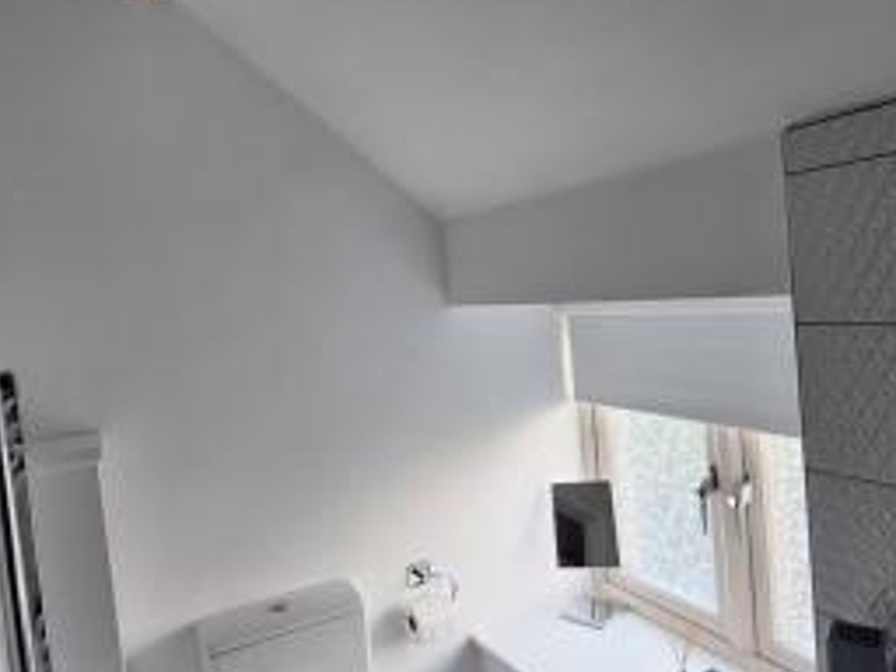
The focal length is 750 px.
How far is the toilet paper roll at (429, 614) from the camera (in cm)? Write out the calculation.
Opposite edges: (428, 591), (428, 645)
Physical size ≈ 15.2 cm
Size in the image = 645 − 591 = 54 px
Depth = focal length × physical size / size in the image = 750 × 15.2 / 54 = 211.1 cm
